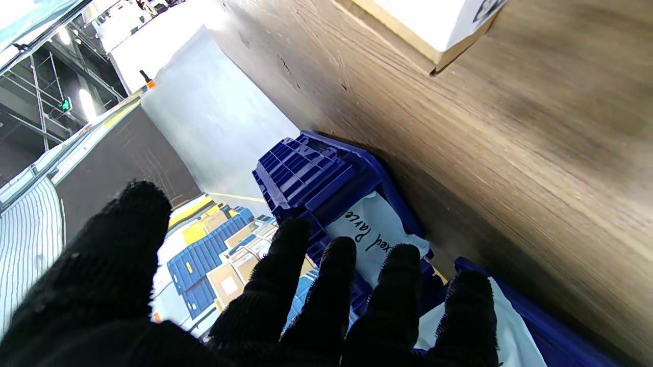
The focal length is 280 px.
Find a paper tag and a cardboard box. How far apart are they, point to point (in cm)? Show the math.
Paper tag: at (370, 222), depth ~ 35.7 cm
Cardboard box: at (246, 231), depth ~ 66.6 cm
Offset in the image plane ~ 24.1 cm
Depth offset = 66.6 - 35.7 = 30.9 cm
Total distance = sqrt(offset in the image plane**2 + depth offset**2) = sqrt(24.1**2 + 30.9**2) = 39.2 cm
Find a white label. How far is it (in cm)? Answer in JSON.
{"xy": [230, 287], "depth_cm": 58.9}
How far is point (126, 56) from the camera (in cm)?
359.4
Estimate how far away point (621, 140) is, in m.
0.11
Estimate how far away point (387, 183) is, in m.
0.33
